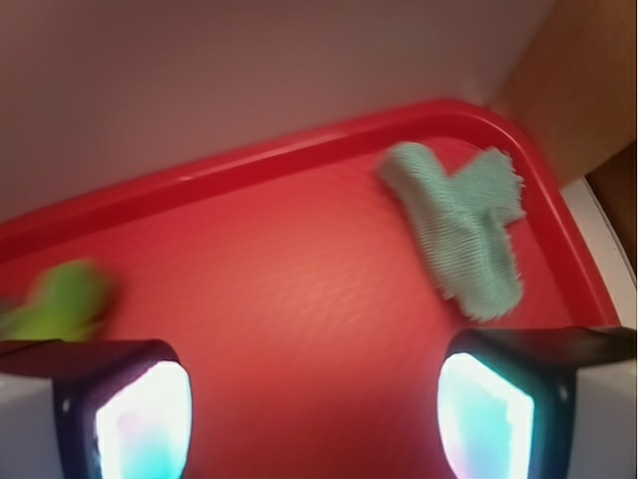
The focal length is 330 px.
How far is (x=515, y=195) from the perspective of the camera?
0.195 metres

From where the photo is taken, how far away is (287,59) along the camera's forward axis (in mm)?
162

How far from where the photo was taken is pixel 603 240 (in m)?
0.194

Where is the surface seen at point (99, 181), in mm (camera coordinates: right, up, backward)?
(-131, 41, -206)

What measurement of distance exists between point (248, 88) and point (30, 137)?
0.392ft

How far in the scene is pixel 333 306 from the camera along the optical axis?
18.8 centimetres

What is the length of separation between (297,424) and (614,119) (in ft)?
0.725

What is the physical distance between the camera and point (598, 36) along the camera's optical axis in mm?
132

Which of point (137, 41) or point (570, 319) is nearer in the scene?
point (137, 41)

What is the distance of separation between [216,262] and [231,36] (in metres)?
0.120

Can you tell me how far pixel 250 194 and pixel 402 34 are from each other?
123mm

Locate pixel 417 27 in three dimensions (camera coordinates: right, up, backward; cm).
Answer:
(5.8, 11.0, -16.0)

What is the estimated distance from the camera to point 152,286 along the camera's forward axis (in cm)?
19.5

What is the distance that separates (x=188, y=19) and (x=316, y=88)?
76mm

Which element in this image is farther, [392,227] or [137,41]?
[392,227]

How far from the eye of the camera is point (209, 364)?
0.593 feet

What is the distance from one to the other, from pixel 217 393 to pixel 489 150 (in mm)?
218

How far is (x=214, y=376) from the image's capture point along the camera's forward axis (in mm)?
179

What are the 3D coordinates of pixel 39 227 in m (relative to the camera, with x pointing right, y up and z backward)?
(-0.170, 0.011, -0.201)

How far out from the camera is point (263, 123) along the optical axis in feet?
0.649

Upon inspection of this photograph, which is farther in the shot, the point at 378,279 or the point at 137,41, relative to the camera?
the point at 378,279
